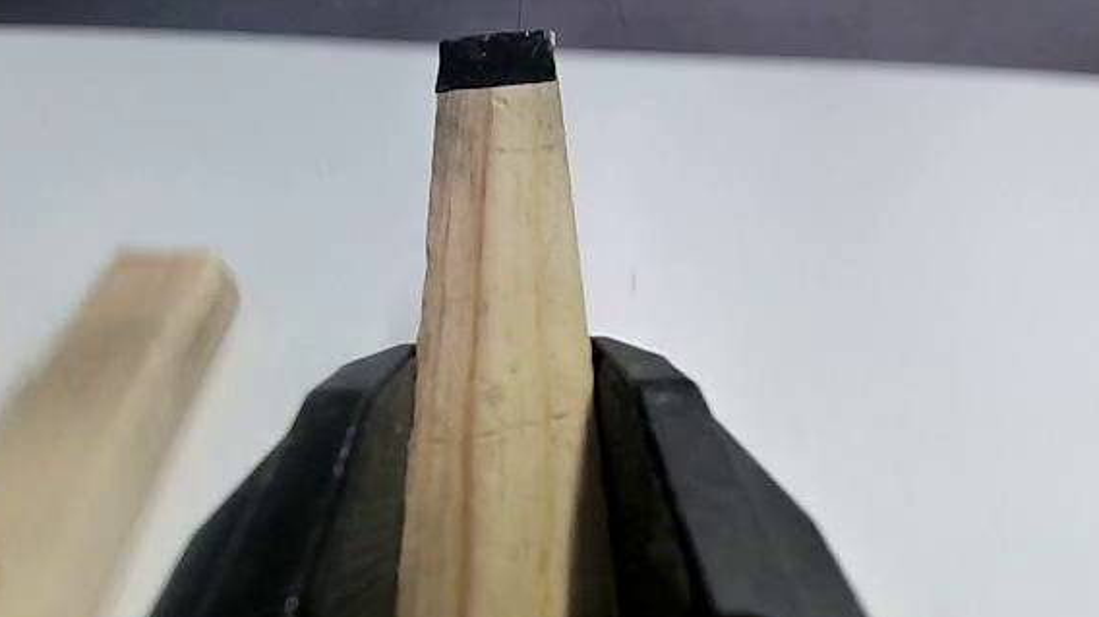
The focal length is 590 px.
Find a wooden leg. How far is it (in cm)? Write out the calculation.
Pixel: (492, 285)
Opposite edges: (416, 366), (592, 379)
Span in pixels = √((592 − 416)² + (379 − 366)²) = 176 px
True span ≈ 2.6 cm
Distance from the camera = focal length × true span / span in pixels = 590 × 2.6 / 176 = 8.7 cm
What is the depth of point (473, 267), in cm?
9.9
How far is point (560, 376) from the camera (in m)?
0.086
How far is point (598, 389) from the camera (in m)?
0.086
